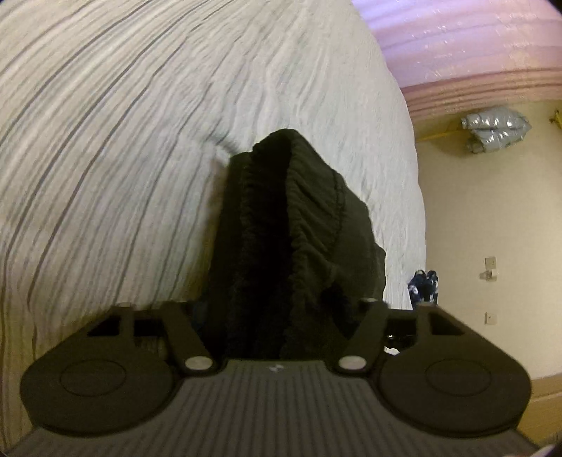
**Question:** Determine whether the striped bedspread near column 123, row 141 is positioned farther from the camera than the surface at column 421, row 213. (yes/no)
**Answer:** No

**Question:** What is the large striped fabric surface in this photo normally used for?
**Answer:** covering a bed

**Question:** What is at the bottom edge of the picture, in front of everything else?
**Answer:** a black robot gripper

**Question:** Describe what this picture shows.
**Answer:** A black gripper reaches toward a crumpled dark cloth lying on a pale striped bedspread, with a wall and part of the room visible at the right.

**Question:** Roughly how far is the striped bedspread near column 123, row 141 from the surface at column 295, row 55 in the actual scene in metres?
**Answer:** 0.266

